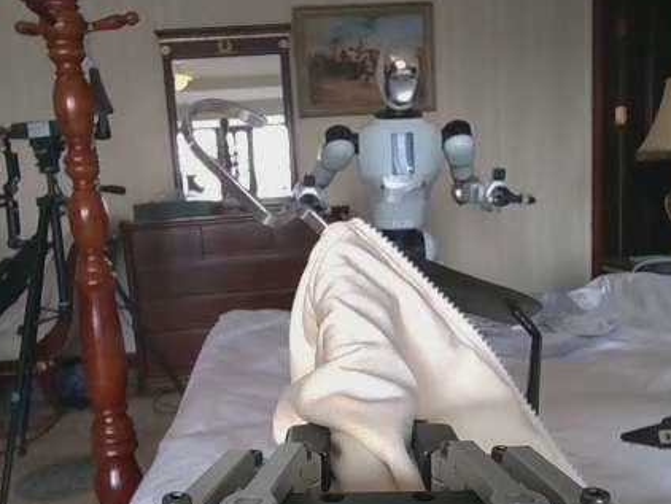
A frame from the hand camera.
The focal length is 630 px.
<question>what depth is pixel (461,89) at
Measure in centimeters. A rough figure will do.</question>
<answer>375 cm.</answer>
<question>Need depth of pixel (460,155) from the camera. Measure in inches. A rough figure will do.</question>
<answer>86 in.</answer>
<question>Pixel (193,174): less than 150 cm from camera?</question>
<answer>No.</answer>
